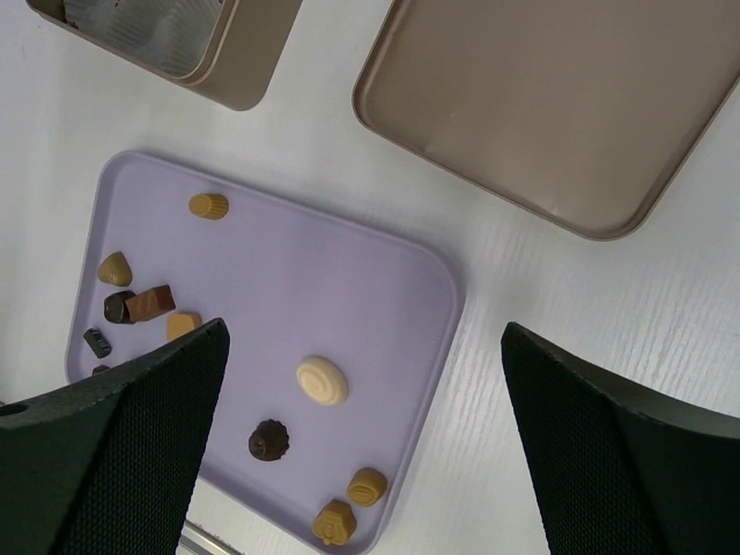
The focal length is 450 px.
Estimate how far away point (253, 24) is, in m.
0.28
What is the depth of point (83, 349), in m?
0.39
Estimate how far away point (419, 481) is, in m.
0.29
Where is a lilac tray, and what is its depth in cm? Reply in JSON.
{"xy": [304, 282], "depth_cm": 31.1}
